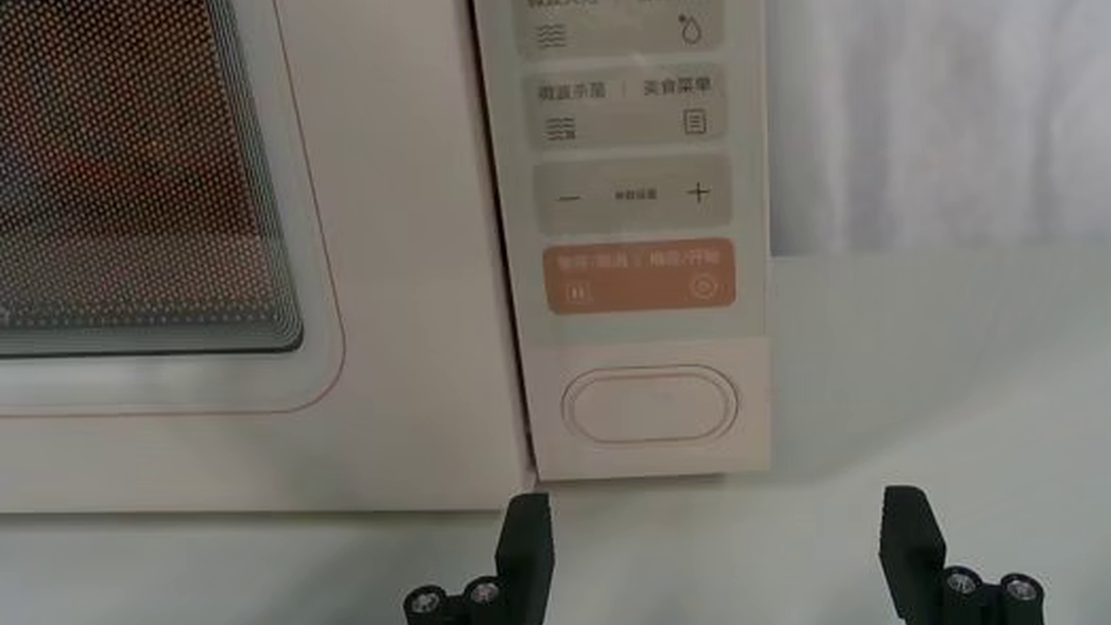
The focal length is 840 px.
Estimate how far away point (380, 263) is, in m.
0.256
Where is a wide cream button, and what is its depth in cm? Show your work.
Pixel: (651, 407)
Opposite edges: (566, 409), (734, 403)
Apparent size = √((734 − 566)² + (409 − 403)²) = 168 px
Physical size ≈ 5.5 cm
Distance = focal length × physical size / apparent size = 840 × 5.5 / 168 = 27.5 cm
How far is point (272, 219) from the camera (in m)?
0.254
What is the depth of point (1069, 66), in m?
0.529
